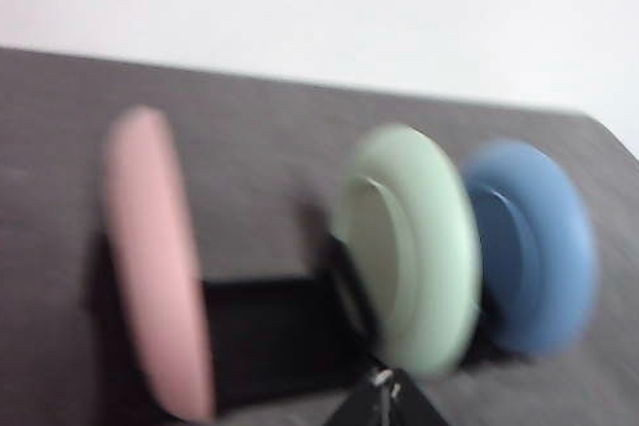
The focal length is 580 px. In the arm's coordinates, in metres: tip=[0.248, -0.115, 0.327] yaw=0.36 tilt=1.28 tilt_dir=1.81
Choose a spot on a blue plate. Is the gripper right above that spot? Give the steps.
Blue plate: pixel (540, 266)
Spot straight below the gripper: below the picture
Gap right in the picture ~ 0.179 m
Gap up in the picture ~ 0.266 m
Picture right, in the arm's axes = (cos(yaw), sin(yaw)) = (cos(0.36), sin(0.36)) = (0.936, 0.352)
Picture up, in the arm's axes = (-sin(yaw), cos(yaw)) = (-0.352, 0.936)
Move = gap right * picture right + gap up * picture up = 0.179 * (0.936, 0.352) + 0.266 * (-0.352, 0.936) = (0.074, 0.312) m
Goal = tip + move = (0.248, -0.115) + (0.074, 0.312) = (0.322, 0.197) m
Length of the move = sqrt(0.074**2 + 0.312**2) = 0.321 m
Lined up (within 0.02 m)? 0.321 >= 0.02, so no
